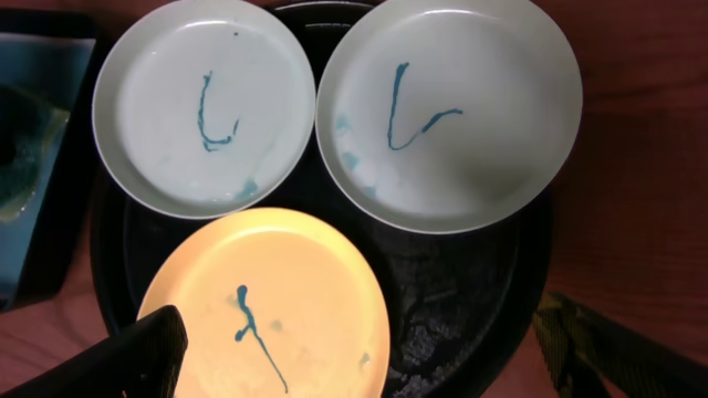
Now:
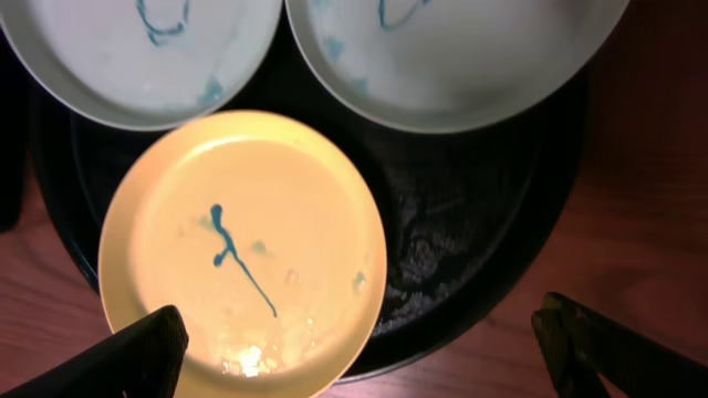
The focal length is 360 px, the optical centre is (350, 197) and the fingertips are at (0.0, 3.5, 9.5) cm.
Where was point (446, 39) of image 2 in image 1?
[441, 159]
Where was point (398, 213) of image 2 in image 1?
[400, 301]
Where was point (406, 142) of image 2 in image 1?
[407, 239]
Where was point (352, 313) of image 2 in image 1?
[357, 392]
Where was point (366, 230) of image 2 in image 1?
[372, 315]
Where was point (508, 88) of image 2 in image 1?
[493, 198]
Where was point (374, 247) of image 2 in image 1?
[379, 330]
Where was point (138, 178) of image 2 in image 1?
[179, 259]
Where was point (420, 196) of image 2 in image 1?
[419, 286]
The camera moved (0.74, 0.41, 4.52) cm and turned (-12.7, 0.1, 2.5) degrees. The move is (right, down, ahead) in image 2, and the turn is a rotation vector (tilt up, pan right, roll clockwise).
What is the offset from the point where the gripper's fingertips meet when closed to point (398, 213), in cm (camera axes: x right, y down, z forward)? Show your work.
Match in image 1: (400, 301)
Lens distortion: small
Without the rotation = (400, 301) rotated by (12.7, -0.1, -2.5) degrees = (400, 216)
Disparity in y = 216 - 213 = 3 px, too small to triangulate
Depth by eye ≈ 23.0 cm
Right of the camera = (x - centre x) × depth / focal length = (398 - 350) × 23.0 / 360 = 3.1 cm
Down from the camera = (y - centre y) × depth / focal length = (213 - 197) × 23.0 / 360 = 1.0 cm
Offset = (right, down, depth) - fingertips = (3.1, 1.0, 23.0) - (0.0, 3.5, 9.5) = (3.1, -2.5, 13.5) cm
Between the fingers? no
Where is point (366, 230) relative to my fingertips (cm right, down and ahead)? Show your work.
Match in image 1: (372, 315)
Lens distortion: small
Without the rotation = (372, 315) rotated by (12.7, -0.1, -2.5) degrees = (374, 230)
Disparity in x = 374 - 366 = 8 px, too small to triangulate
Depth by eye ≈ 22.0 cm
Right of the camera = (x - centre x) × depth / focal length = (366 - 350) × 22.0 / 360 = 1.0 cm
Down from the camera = (y - centre y) × depth / focal length = (230 - 197) × 22.0 / 360 = 2.0 cm
Offset = (right, down, depth) - fingertips = (1.0, 2.0, 22.0) - (0.0, 3.5, 9.5) = (1.0, -1.5, 12.5) cm
Between the fingers? no
